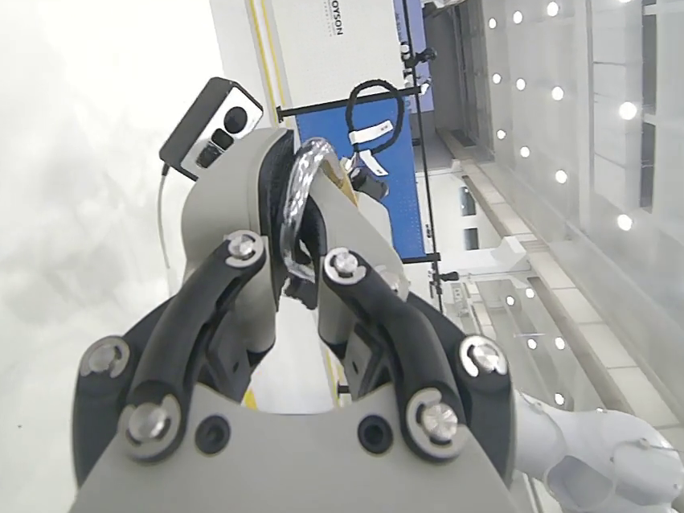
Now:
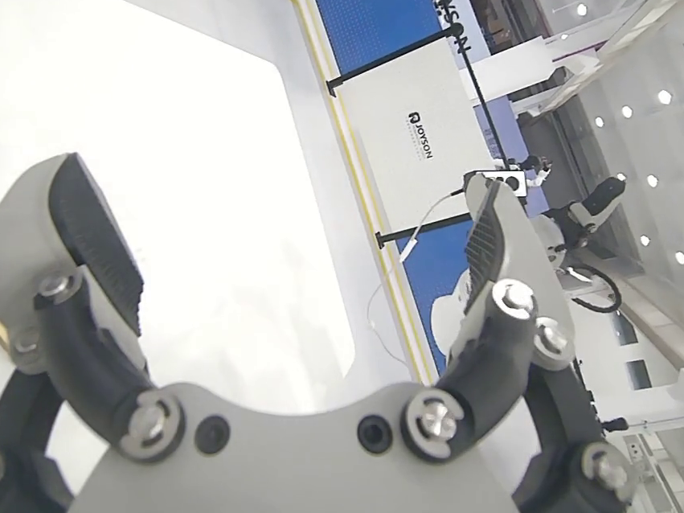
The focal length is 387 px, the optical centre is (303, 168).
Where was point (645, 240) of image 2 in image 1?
[501, 134]
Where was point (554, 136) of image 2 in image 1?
[450, 30]
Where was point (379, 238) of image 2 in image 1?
[280, 112]
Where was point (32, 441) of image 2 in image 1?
on the gripper
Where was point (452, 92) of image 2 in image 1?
out of view
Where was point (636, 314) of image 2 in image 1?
[479, 193]
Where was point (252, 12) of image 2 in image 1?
out of view
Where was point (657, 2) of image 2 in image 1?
out of view
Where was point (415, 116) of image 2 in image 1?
out of view
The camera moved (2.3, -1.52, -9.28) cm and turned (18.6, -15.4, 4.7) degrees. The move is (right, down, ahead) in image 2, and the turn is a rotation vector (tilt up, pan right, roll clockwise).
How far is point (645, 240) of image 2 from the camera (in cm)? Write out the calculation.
Same point in image 1: (501, 134)
Lens distortion: too large to triangulate
Depth by eye ≈ 597.7 cm
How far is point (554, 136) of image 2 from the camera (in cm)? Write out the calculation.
Same point in image 1: (450, 30)
Lens distortion: small
With the camera's turn undone = (450, 30) rotated by (-18.6, 15.4, -4.7) degrees = (562, 135)
Disparity in x = 562 - 554 = 8 px, too small to triangulate
Depth by eye ≈ 672.2 cm
